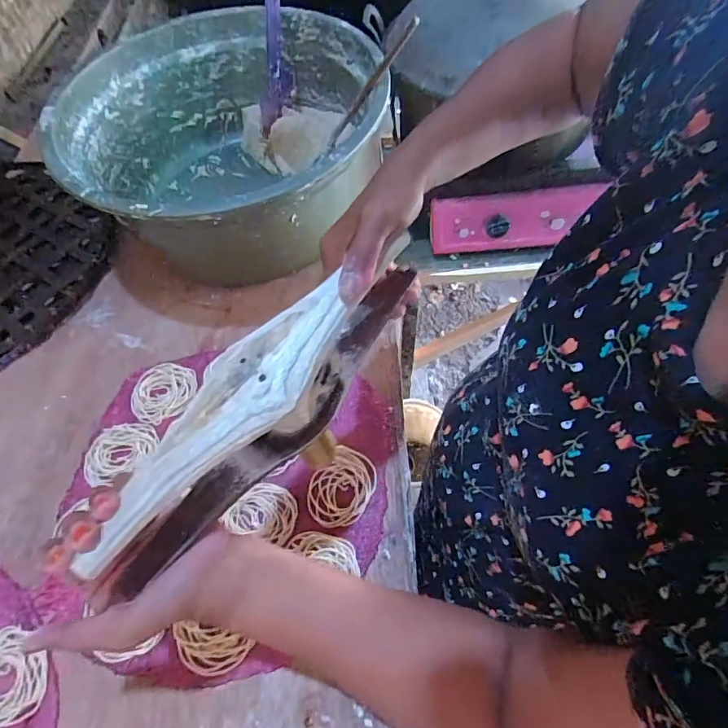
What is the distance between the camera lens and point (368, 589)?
0.33 metres

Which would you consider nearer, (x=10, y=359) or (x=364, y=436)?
(x=364, y=436)

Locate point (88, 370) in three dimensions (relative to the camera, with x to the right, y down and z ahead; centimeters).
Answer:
(-34.1, 0.8, 56.3)

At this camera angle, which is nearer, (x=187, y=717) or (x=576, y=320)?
(x=576, y=320)

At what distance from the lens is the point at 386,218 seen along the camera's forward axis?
0.32 metres

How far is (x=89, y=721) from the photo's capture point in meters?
0.37

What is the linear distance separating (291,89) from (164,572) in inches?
26.44

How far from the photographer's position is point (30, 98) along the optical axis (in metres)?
1.07

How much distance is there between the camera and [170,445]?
277mm

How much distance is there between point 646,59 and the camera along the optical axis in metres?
0.27

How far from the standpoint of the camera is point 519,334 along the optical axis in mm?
347

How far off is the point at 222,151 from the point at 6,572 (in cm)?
64.5

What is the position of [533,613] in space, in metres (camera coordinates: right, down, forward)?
(0.151, 0.221, 0.404)

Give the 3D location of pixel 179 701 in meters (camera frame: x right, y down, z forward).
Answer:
(-0.151, 0.276, 0.372)

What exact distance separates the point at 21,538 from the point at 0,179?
2.022 feet

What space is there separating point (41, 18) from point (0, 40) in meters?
0.21

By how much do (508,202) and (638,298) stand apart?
0.73 meters

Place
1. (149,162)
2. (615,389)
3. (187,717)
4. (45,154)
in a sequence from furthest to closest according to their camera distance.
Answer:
(149,162) > (45,154) > (187,717) > (615,389)

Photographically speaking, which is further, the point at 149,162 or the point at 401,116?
the point at 401,116

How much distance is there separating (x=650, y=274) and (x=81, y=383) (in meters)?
0.59

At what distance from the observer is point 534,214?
0.94 meters

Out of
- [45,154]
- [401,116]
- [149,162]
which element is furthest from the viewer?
[401,116]

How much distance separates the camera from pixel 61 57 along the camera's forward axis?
1216 mm
